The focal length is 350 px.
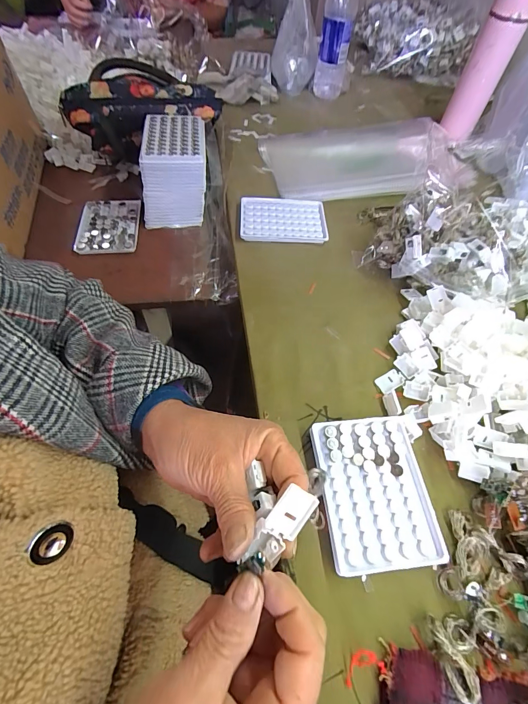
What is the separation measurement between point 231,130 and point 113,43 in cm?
61.4

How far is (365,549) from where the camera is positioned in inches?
11.65

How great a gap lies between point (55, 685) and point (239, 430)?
0.15 meters

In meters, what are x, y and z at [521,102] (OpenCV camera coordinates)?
(0.422, -0.408, 0.573)

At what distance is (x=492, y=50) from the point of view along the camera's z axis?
1.880 ft

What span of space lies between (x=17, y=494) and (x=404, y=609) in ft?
0.98

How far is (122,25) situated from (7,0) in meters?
1.24

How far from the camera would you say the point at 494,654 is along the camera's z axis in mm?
267

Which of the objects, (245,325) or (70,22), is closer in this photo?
(245,325)

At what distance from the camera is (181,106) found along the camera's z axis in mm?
554

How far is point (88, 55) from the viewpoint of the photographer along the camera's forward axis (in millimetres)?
759

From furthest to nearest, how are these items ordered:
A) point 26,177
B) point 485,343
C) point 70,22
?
point 70,22 > point 26,177 > point 485,343

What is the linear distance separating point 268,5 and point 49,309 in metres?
2.64

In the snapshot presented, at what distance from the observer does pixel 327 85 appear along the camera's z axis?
0.77 metres

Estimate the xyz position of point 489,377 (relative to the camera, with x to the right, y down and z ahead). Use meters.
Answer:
(0.233, 0.026, 0.361)

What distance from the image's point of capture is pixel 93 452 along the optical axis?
244 millimetres

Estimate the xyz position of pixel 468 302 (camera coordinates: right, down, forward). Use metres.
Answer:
(0.238, -0.058, 0.407)

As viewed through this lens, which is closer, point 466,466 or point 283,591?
point 283,591

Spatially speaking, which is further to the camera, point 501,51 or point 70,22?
point 70,22

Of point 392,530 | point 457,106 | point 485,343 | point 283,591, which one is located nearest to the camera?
point 283,591

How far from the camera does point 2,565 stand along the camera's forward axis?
6.81 inches

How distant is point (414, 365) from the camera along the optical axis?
39.7 centimetres

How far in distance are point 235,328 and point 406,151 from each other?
1.452 feet
